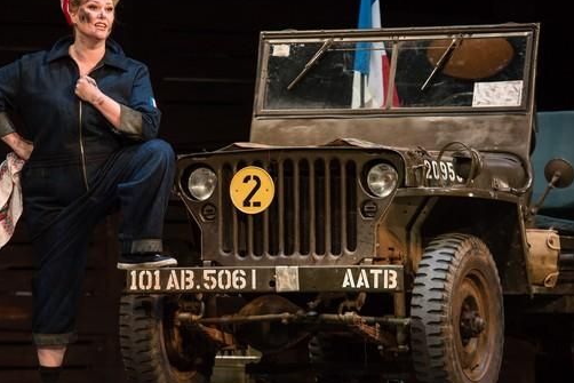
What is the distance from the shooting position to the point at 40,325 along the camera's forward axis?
47.3 ft

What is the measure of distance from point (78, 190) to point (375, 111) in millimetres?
2949

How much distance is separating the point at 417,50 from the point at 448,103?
0.42 metres

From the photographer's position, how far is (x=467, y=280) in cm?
1491

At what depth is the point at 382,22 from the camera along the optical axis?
25.2m

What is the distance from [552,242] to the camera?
16519 millimetres

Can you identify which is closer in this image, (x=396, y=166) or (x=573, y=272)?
(x=396, y=166)

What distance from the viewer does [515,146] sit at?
16.7m

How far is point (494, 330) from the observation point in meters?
15.3

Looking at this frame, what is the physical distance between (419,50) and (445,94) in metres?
0.35

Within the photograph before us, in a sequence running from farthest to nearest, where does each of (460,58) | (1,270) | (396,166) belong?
1. (1,270)
2. (460,58)
3. (396,166)

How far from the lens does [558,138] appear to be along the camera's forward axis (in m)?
19.2

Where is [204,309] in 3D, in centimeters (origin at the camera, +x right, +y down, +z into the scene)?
(-35, 50, 1528)

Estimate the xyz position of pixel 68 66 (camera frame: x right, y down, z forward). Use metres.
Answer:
(-0.89, -0.51, 14.74)

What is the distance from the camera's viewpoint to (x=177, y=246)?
1569 cm

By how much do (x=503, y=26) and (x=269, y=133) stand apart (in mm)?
1230

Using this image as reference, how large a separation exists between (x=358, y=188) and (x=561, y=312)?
3185 mm

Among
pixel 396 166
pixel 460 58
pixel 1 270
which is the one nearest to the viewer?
pixel 396 166

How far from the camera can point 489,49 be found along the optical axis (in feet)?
56.5

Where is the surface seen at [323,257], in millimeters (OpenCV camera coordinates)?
(147, 271, 14808)

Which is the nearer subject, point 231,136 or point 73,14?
point 73,14

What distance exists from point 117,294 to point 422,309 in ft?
33.8

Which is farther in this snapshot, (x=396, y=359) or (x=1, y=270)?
(x=1, y=270)
